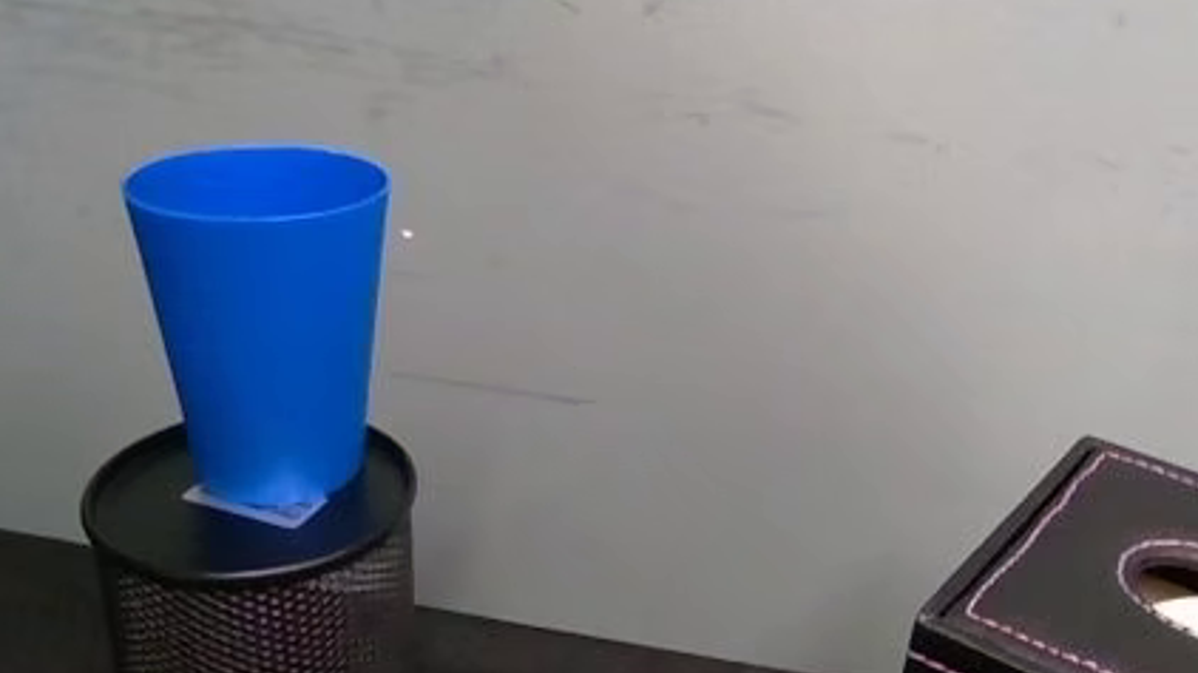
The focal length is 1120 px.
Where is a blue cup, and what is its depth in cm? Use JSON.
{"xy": [265, 325], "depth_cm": 25.9}
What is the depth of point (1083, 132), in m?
0.527
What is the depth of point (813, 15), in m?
0.533
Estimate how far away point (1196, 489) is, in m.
0.326
